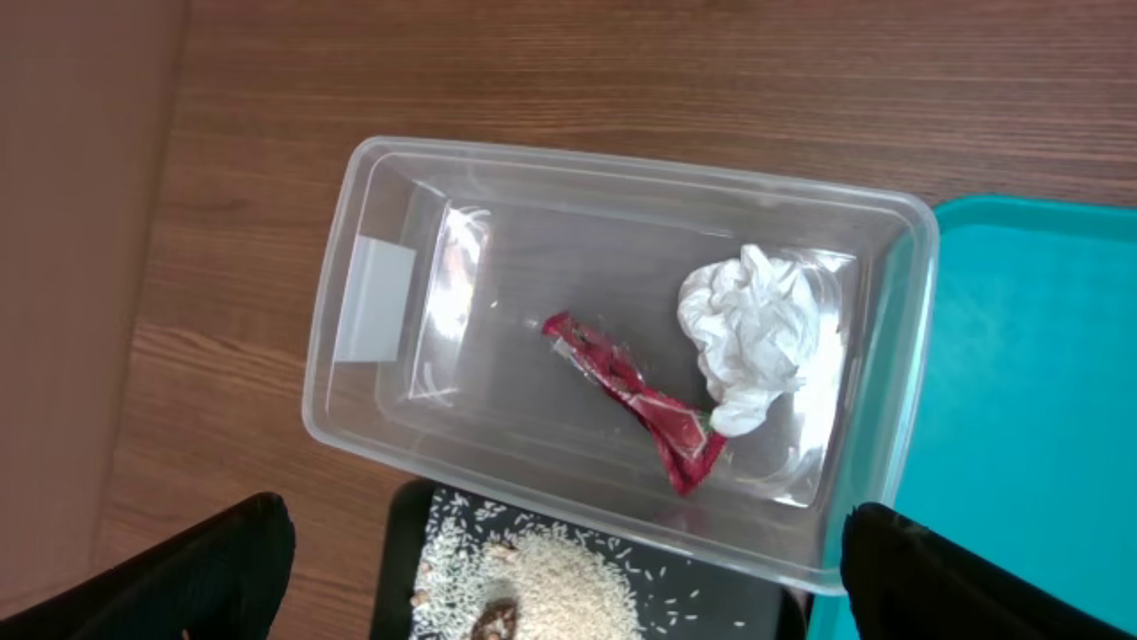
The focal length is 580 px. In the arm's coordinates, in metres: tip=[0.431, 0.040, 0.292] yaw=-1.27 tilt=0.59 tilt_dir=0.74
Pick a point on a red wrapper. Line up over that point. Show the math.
Red wrapper: at (688, 445)
Going straight down, the gripper lands at: (689, 408)
Gap right in the picture ≈ -0.002 m
Gap up in the picture ≈ -0.022 m
Picture right, in the arm's axes = (cos(yaw), sin(yaw)) = (cos(-1.27), sin(-1.27)) = (0.296, -0.955)
Picture up, in the arm's axes = (-sin(yaw), cos(yaw)) = (0.955, 0.296)
Move = gap right × picture right + gap up × picture up = -0.002 × (0.296, -0.955) + (-0.022) × (0.955, 0.296) = (-0.022, -0.005) m
Goal = tip + move = (0.431, 0.040) + (-0.022, -0.005) = (0.409, 0.035) m
Distance to move = √((-0.022)² + (-0.005)²) = 0.023 m
Lined up already (within 0.02 m)? 0.023 ≥ 0.02, so no
